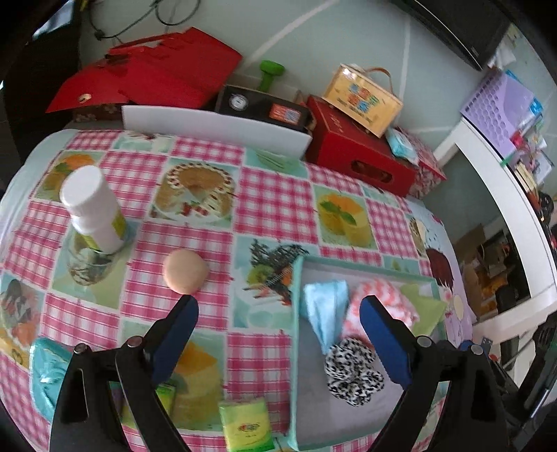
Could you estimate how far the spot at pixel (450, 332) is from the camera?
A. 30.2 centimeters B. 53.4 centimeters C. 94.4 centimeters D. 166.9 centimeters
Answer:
A. 30.2 centimeters
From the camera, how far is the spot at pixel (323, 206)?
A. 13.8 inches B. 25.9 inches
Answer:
A. 13.8 inches
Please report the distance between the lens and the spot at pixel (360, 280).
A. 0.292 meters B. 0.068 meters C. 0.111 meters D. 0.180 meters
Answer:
A. 0.292 meters
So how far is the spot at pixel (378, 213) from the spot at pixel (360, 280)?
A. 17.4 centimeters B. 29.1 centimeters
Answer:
A. 17.4 centimeters
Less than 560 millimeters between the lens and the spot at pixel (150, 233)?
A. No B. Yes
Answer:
B. Yes
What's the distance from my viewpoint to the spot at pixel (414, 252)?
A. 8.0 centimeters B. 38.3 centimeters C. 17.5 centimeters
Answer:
B. 38.3 centimeters
